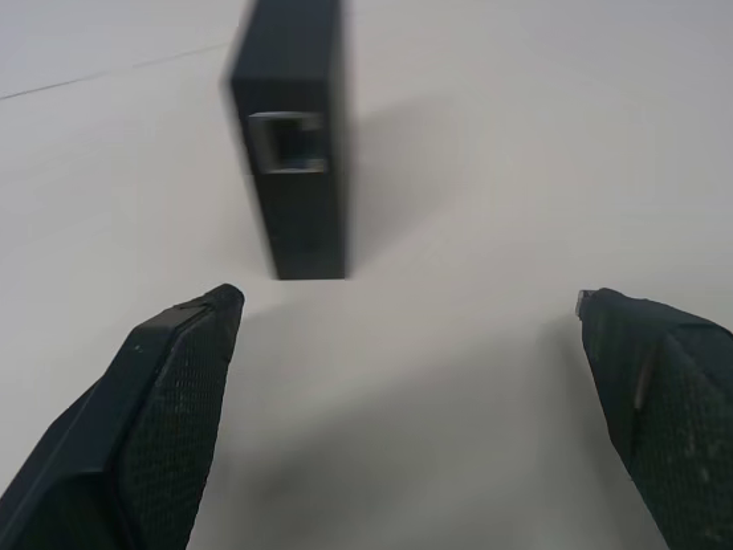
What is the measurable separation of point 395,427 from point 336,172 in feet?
0.159

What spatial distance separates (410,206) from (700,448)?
8.4 centimetres

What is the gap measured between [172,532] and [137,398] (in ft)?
0.068

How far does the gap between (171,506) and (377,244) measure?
75mm

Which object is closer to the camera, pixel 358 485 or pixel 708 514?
pixel 708 514

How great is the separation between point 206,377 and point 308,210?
0.039 meters

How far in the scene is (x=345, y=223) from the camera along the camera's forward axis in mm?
115

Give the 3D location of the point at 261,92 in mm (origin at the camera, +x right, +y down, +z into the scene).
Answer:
(-18, -31, 87)

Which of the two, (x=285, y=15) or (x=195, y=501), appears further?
(x=285, y=15)

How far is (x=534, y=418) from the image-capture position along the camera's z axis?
96mm

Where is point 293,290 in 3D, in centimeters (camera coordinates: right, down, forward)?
(-1.7, 0.4, 12.0)

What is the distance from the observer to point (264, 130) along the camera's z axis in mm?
91

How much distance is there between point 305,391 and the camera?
3.98 inches

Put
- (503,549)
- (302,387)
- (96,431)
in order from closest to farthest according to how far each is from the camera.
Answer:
(96,431), (503,549), (302,387)

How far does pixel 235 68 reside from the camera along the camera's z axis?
8.7 centimetres

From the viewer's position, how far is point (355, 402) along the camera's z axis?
0.327 ft

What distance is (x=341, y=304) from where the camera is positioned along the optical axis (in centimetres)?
11.7

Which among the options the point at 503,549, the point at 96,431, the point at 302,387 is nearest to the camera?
the point at 96,431

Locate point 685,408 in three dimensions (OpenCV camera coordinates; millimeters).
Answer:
(41, 17, 66)

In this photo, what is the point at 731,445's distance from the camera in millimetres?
60

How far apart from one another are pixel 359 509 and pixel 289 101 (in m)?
0.068

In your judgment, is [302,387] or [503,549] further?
[302,387]

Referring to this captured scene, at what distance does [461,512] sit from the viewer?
0.085 metres
